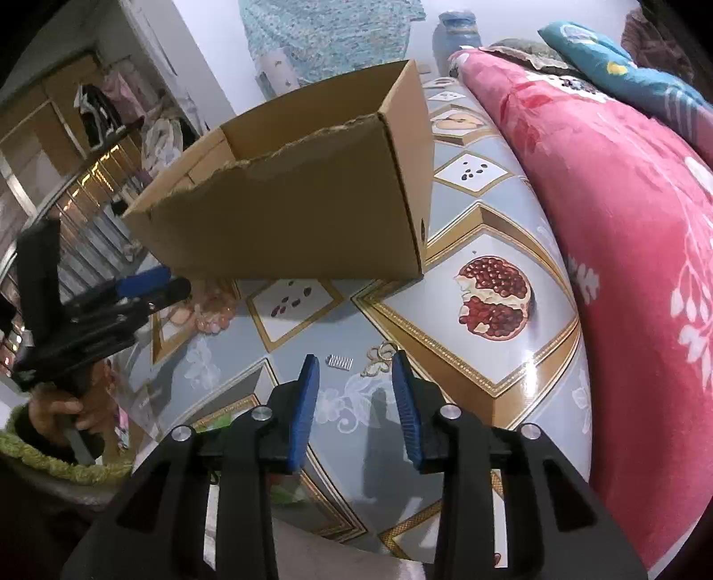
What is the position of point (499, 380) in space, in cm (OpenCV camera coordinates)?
(7.8, 4.4, 12.7)

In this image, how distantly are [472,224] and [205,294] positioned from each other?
266 millimetres

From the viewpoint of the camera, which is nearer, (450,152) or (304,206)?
(304,206)

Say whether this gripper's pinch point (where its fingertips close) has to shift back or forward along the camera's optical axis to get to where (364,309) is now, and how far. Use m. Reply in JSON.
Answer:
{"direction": "forward", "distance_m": 0.056}

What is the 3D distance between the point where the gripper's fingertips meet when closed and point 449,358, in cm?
5.5

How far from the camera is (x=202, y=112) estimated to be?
138.1cm

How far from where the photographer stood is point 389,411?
0.463 feet

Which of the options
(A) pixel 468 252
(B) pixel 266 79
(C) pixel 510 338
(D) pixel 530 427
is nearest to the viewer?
(D) pixel 530 427

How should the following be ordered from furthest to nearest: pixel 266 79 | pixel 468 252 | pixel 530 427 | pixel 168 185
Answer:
pixel 266 79, pixel 168 185, pixel 468 252, pixel 530 427

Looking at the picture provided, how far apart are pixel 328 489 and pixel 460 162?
303 mm

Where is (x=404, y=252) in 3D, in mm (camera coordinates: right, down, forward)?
(31, -27, 164)

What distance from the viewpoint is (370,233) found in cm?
15.7

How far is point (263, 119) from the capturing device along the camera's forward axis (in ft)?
1.013

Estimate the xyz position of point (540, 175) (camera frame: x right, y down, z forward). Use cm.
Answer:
(20.9, -13.7, 23.4)

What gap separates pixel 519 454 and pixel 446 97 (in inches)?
21.18

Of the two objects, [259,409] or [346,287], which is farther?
[346,287]

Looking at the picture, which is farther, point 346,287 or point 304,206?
point 346,287

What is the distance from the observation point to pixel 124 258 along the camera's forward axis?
72.03 inches

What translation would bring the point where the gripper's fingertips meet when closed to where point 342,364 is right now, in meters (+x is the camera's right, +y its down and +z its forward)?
(-0.008, 0.005, 0.038)

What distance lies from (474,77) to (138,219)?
2.257 ft

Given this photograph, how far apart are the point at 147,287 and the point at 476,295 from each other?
21.9cm

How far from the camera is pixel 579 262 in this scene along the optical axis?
17.2 centimetres

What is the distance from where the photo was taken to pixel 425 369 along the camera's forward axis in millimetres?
147

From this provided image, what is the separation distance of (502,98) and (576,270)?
334 mm

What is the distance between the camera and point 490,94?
0.359 meters

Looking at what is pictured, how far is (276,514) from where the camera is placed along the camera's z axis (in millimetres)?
121

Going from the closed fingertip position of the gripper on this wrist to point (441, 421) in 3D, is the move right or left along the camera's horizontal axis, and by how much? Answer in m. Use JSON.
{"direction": "right", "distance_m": 0.025}
